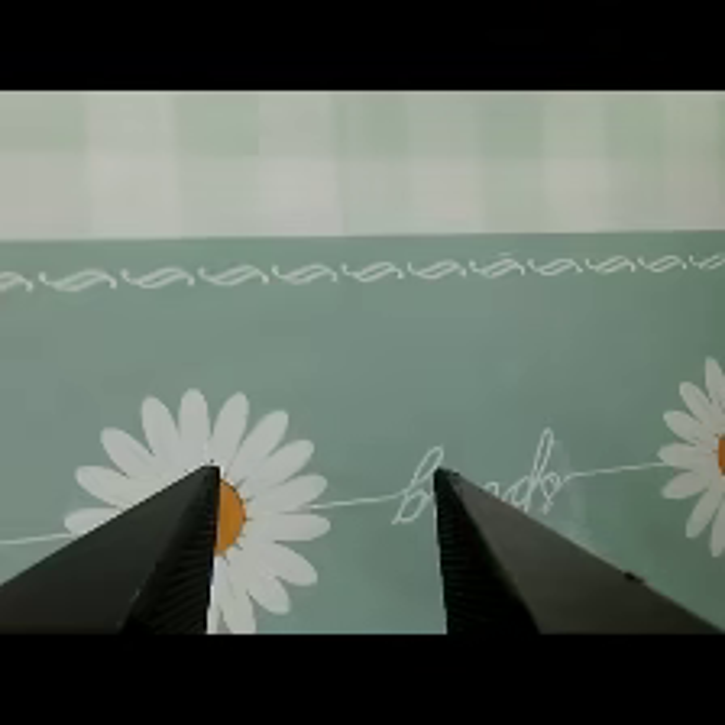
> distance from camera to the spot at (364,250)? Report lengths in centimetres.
About 38 cm
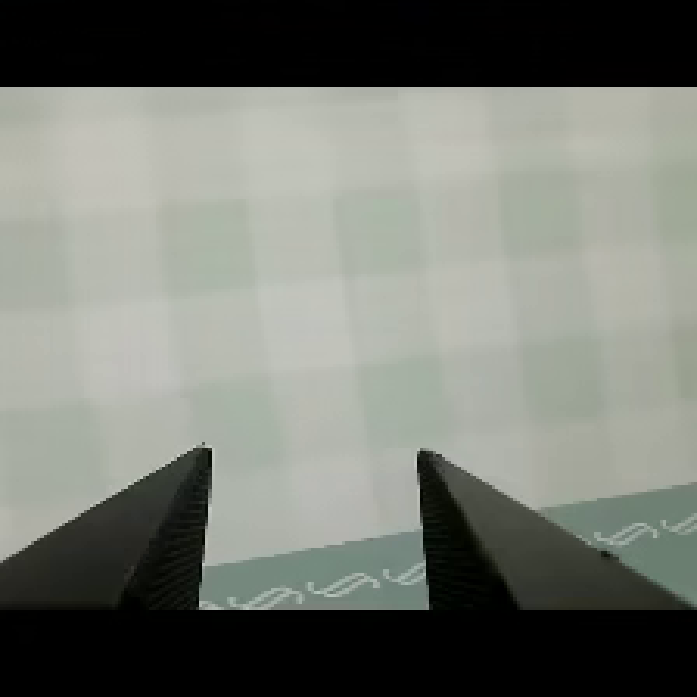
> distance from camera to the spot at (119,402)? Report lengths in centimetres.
About 32 cm
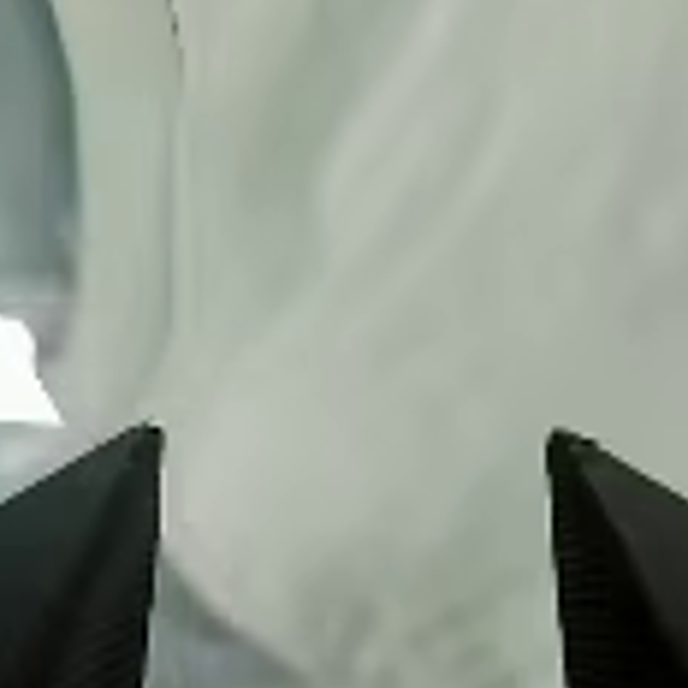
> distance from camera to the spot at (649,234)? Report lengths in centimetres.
About 41 cm
